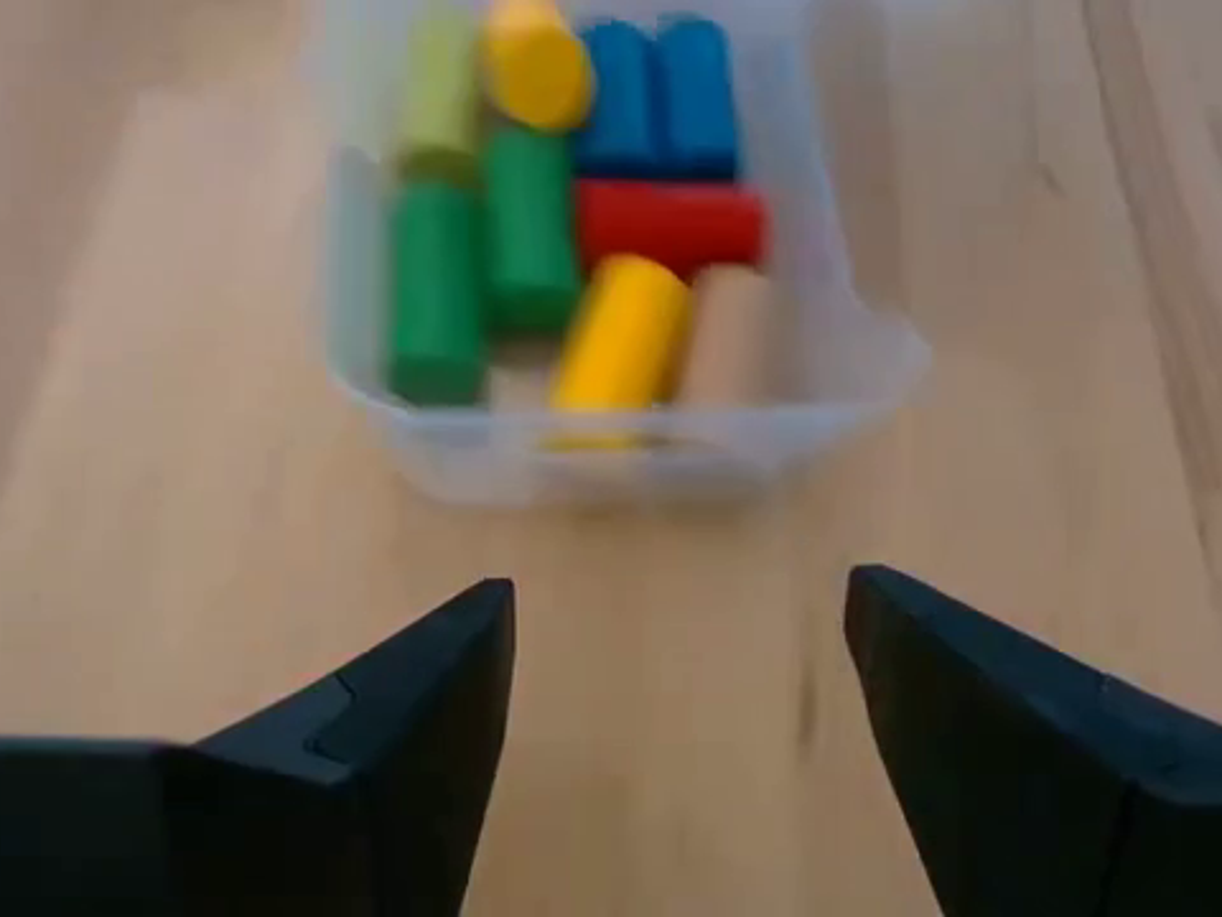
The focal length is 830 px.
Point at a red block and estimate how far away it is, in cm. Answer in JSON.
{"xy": [681, 225], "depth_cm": 26.1}
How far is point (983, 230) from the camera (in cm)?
31.1
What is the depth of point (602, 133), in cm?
26.6
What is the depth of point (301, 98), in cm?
30.1
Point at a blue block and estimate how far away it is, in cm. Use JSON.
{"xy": [691, 42], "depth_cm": 29.0}
